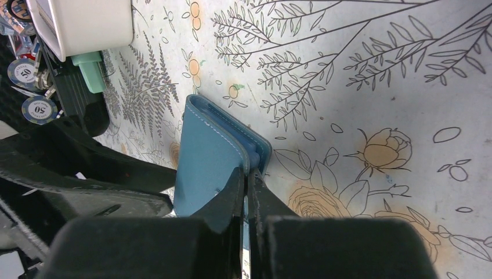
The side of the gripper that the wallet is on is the left.
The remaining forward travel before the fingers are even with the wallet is 14 mm.
